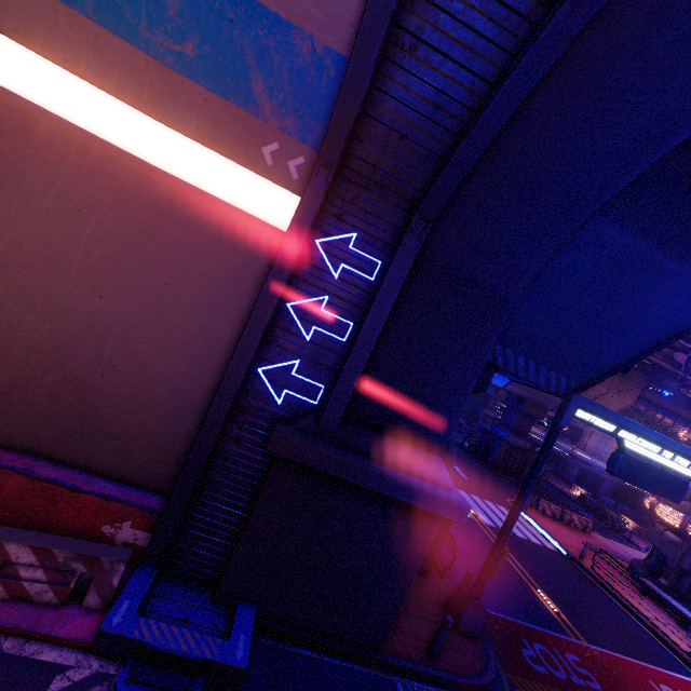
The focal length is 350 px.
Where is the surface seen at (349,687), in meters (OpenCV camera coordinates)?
(0.07, 6.77, 6.85)

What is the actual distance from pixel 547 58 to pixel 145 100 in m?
6.56

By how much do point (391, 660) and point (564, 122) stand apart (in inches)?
433

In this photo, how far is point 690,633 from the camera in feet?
51.4

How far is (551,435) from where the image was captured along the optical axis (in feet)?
31.4

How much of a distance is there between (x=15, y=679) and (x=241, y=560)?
11.0 feet

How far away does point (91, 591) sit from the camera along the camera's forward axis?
5980 mm

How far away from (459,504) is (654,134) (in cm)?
727

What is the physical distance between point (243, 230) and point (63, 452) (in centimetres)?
595

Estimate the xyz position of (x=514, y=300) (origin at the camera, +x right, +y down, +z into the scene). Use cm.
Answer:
(375, -99, 767)

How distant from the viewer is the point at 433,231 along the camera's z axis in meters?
7.07

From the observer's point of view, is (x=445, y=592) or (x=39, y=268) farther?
(x=445, y=592)

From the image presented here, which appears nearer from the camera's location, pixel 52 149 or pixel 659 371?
pixel 52 149

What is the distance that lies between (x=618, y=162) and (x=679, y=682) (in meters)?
17.8

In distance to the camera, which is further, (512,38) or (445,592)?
(445,592)

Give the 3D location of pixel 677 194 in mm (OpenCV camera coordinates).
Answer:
(7312, -3317, 7609)

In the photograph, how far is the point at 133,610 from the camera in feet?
19.7

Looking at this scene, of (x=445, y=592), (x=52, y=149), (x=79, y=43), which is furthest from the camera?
(x=445, y=592)

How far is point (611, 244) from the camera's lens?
7762 millimetres

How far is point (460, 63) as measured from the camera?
501cm

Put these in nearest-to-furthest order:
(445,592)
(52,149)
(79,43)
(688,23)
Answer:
1. (688,23)
2. (79,43)
3. (52,149)
4. (445,592)

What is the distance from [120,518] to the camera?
6980 mm

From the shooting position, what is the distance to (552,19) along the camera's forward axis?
4.09 meters
